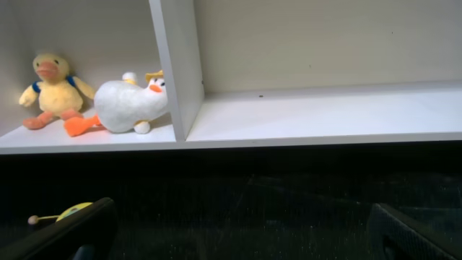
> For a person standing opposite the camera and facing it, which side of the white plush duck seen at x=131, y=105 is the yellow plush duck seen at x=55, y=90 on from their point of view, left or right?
right
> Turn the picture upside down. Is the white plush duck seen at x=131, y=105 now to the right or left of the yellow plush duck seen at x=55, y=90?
left
